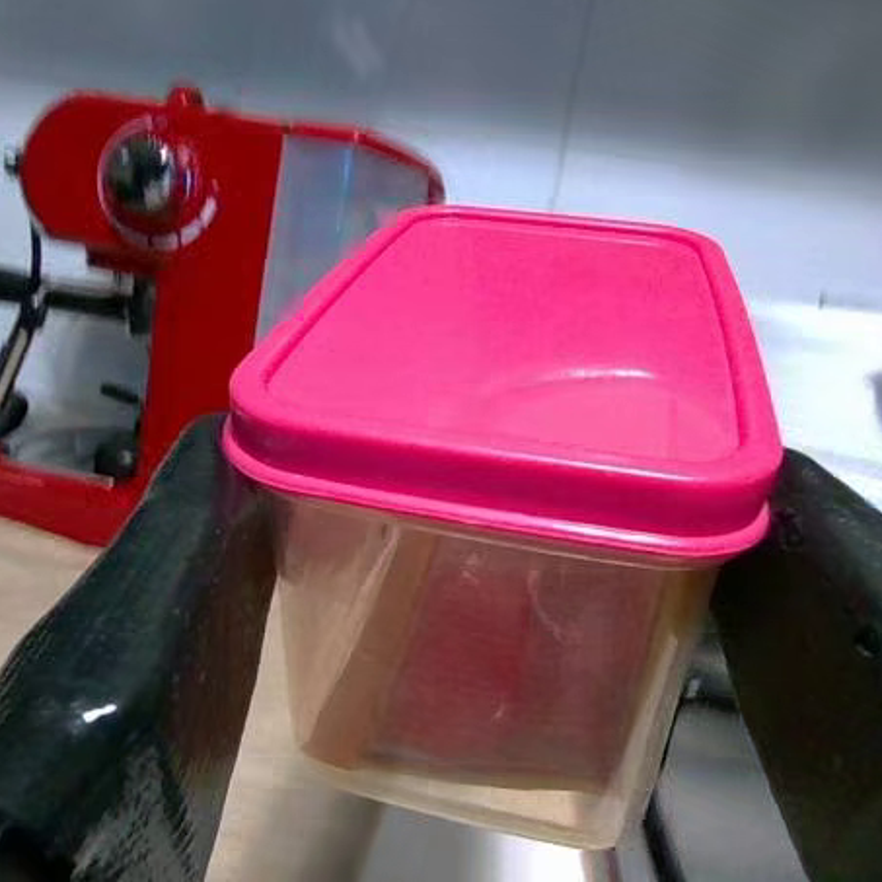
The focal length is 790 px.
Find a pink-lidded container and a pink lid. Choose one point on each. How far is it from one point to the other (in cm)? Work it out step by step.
Pink-lidded container: at (509, 433), depth ≈ 8.1 cm
Pink lid: at (499, 370), depth ≈ 9.8 cm
Offset in the image plane ≈ 0.7 cm
Depth offset = 9.8 − 8.1 = 1.7 cm
Straight-line distance = √(offset in the image plane² + depth offset²) = √(0.7² + 1.7²) = 1.8 cm
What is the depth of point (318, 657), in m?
0.103
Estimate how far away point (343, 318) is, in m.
0.112
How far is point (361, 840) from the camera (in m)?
0.264
